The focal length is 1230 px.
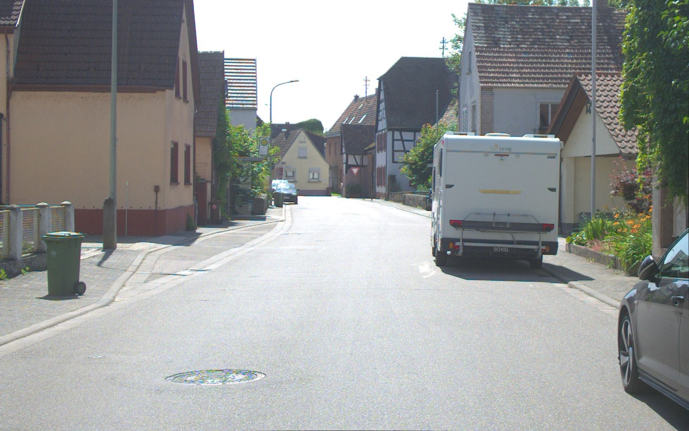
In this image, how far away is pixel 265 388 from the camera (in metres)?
9.65

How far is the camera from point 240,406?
8.89 metres

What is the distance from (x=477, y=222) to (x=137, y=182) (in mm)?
16326

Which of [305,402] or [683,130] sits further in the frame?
[683,130]

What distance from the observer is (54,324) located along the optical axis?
14.5 meters

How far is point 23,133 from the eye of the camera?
3679 cm

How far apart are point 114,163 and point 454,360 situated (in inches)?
1064

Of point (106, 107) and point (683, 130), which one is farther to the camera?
point (106, 107)

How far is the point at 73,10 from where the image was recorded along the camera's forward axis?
38.5 meters

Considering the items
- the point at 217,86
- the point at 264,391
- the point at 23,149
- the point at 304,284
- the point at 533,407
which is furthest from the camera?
the point at 217,86

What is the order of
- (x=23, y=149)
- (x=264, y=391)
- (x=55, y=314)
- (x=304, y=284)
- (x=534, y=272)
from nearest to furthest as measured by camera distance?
(x=264, y=391) < (x=55, y=314) < (x=304, y=284) < (x=534, y=272) < (x=23, y=149)

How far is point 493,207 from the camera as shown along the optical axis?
2376cm

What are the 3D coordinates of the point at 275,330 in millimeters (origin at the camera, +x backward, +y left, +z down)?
(-13633, 744, 1316)

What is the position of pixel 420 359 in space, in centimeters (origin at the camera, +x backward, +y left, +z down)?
(-1125, -71, 135)

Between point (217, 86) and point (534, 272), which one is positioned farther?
point (217, 86)

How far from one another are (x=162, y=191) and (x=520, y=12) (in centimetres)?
2500

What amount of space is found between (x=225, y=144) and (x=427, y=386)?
3949cm

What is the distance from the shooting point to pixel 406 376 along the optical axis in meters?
10.2

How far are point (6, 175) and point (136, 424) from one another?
30020 mm

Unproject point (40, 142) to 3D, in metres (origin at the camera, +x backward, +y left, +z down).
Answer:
(-36.83, 9.06, -2.05)

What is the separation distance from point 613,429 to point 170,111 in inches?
1190

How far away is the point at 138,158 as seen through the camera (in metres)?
37.1

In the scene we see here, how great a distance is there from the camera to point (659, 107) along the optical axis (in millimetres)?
20436
